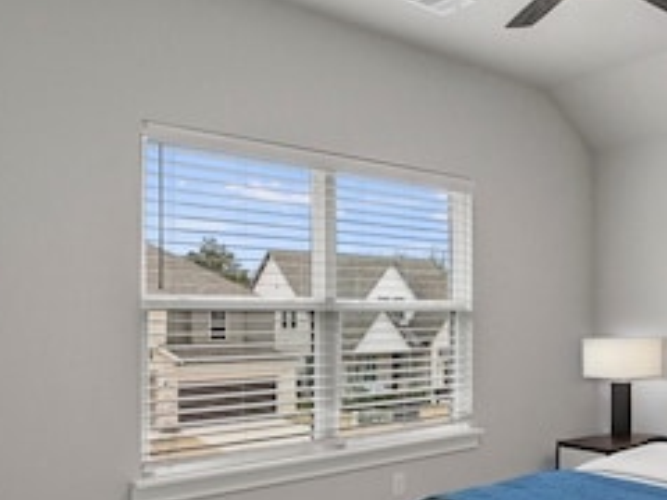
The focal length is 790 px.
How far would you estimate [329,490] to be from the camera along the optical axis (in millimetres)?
4119

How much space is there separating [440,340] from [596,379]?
3.66ft

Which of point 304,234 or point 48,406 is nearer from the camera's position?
point 48,406

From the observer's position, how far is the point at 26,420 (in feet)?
11.4

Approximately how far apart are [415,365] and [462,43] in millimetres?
1815

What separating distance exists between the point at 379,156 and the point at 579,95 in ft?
4.98

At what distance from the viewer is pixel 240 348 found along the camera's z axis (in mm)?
3995

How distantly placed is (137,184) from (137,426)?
1.04m

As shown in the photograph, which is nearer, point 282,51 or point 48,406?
point 48,406

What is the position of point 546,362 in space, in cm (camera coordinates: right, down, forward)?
(138, 73, 496)

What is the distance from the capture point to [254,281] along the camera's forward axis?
4.06m

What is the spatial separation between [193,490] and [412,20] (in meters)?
2.51

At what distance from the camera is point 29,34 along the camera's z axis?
3.61 metres

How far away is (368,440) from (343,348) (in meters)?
0.53

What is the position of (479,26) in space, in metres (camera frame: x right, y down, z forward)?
(0.78, -1.16, 4.19)

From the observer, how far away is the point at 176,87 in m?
3.87

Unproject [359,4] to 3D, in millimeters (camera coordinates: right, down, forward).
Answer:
(168, -1175, 4050)

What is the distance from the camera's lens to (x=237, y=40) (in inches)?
159

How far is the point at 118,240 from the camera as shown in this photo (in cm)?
371

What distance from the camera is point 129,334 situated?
3699 millimetres
